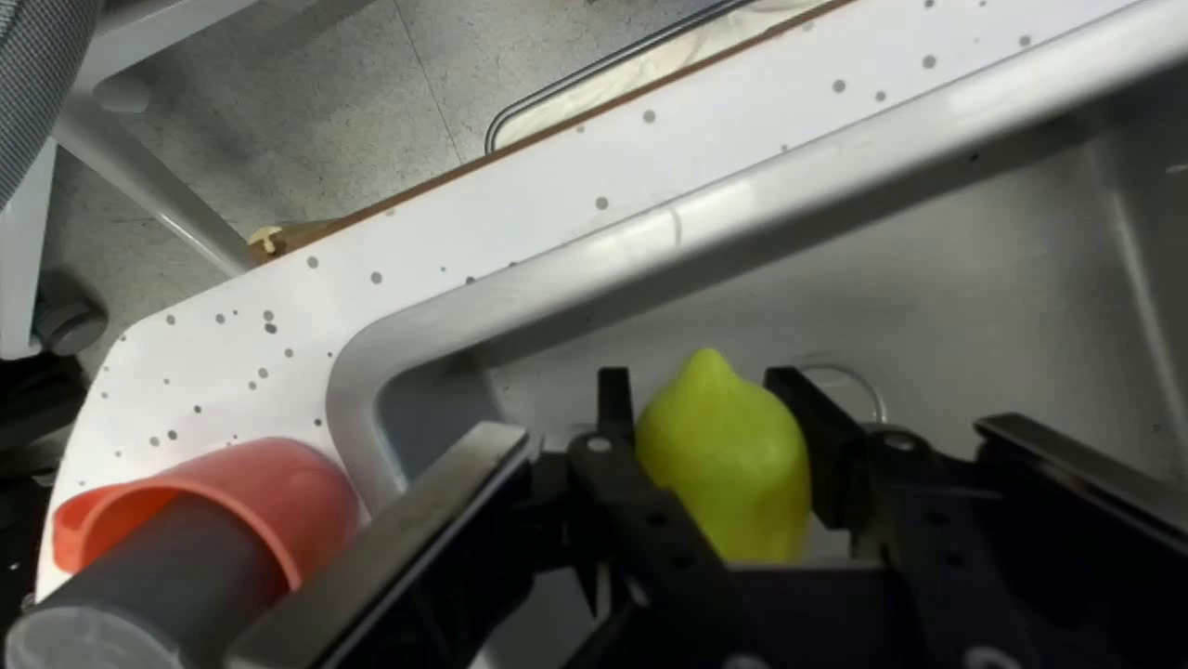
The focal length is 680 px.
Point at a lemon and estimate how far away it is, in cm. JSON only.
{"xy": [719, 439], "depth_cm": 14.8}
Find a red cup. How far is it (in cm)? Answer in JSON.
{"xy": [270, 479], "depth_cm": 16.1}
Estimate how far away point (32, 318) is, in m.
0.73
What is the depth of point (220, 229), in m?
0.64
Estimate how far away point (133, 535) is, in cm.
15.0
